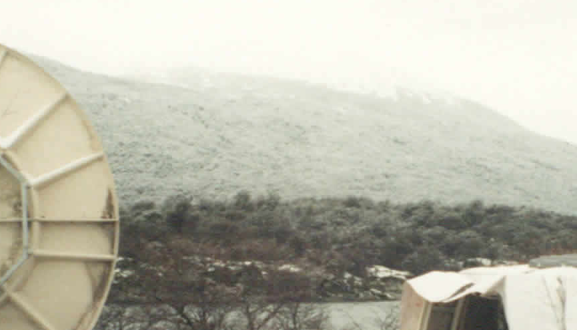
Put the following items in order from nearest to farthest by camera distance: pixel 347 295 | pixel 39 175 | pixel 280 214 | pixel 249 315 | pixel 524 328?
pixel 524 328, pixel 39 175, pixel 249 315, pixel 347 295, pixel 280 214

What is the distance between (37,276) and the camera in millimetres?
11586

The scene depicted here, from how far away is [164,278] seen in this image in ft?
91.2

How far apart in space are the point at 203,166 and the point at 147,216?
19.1 metres

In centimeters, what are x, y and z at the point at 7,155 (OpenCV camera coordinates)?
(-312, -10, 1136)

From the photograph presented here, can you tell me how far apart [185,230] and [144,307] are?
15.8m

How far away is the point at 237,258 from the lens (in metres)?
32.0

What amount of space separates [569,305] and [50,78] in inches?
247

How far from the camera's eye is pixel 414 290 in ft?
32.2

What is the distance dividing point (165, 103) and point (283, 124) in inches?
377

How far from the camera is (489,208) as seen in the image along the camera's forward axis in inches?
2068

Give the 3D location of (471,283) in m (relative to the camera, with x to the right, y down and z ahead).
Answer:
(1.75, 1.13, 9.41)

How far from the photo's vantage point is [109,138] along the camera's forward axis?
67004mm

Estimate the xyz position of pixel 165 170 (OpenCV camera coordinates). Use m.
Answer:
(-7.68, 0.35, 63.44)

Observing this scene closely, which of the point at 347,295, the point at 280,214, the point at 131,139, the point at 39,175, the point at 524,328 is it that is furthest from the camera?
the point at 131,139

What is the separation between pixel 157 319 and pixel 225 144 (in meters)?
46.8

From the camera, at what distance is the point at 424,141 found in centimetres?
7883

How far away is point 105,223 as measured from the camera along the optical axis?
1181 centimetres

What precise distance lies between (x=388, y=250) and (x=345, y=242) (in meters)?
1.99

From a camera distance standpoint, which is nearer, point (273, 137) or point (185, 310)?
point (185, 310)

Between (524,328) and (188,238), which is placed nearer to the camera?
(524,328)

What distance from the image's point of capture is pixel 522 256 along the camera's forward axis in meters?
37.8
